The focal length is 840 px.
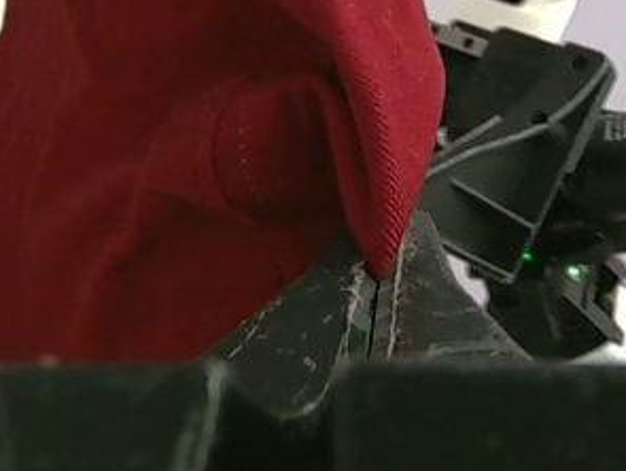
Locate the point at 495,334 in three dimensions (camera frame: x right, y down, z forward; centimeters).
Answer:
(1.9, 1.0, 8.8)

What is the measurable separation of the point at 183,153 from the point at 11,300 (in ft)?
0.187

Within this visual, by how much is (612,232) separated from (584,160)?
4.4 centimetres

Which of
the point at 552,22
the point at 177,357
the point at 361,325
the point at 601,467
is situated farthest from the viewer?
the point at 552,22

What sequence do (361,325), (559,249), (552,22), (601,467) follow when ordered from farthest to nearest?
(559,249) → (552,22) → (361,325) → (601,467)

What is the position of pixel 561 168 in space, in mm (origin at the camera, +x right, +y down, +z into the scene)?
(99, -26, 324)

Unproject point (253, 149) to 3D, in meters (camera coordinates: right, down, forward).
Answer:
(-0.010, -0.015, 0.144)

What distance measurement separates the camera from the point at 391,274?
0.109 meters

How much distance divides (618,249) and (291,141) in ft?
1.075

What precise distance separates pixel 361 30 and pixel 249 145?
0.029 meters

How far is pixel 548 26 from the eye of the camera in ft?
1.221

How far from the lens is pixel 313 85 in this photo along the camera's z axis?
0.138 m

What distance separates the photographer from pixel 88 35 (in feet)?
0.561

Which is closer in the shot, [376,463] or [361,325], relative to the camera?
[376,463]

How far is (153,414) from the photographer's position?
37 mm

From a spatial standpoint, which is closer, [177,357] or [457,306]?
[457,306]

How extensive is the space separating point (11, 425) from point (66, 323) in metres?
0.144

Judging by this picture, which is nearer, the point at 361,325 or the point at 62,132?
the point at 361,325

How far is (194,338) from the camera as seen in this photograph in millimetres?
161

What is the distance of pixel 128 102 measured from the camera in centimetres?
17.0

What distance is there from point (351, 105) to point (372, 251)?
2.6 centimetres

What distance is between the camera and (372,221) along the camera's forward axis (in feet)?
0.399

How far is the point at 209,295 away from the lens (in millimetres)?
160
